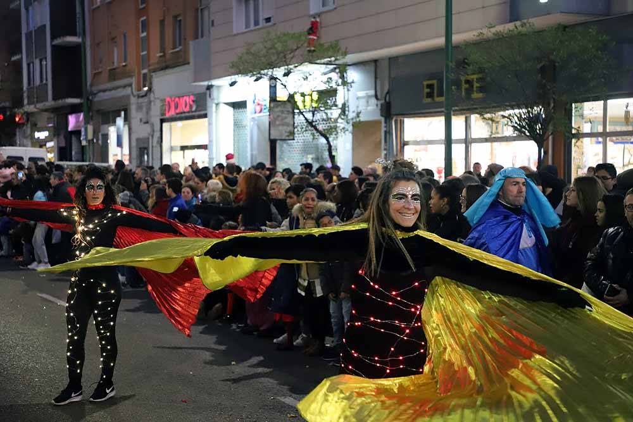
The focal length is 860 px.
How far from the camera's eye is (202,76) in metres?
31.5

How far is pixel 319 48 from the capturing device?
74.0 feet

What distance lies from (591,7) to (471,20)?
282 centimetres

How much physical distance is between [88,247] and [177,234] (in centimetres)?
78

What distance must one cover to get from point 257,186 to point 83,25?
83.2 ft

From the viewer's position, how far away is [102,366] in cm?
726

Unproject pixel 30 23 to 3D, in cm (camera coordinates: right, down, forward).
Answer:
(-1747, -1145, 5256)

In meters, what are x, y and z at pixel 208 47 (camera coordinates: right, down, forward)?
(-3.88, -5.89, 30.91)

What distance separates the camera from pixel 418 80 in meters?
22.8

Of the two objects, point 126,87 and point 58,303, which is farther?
point 126,87

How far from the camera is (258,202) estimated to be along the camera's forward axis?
35.0ft

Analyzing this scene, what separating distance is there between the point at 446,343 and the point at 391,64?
20235mm

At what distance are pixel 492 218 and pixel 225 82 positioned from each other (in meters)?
25.6

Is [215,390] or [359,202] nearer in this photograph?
[215,390]

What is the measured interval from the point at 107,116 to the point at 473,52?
29924mm

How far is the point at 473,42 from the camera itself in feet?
61.5

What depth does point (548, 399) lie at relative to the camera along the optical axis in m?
3.90

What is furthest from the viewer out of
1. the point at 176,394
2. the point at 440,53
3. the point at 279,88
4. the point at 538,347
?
the point at 279,88

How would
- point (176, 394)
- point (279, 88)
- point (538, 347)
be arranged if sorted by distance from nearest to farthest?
1. point (538, 347)
2. point (176, 394)
3. point (279, 88)

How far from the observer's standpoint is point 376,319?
441 cm

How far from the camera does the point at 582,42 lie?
1625cm

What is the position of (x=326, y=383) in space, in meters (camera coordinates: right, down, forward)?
(0.05, 0.85, 4.23)
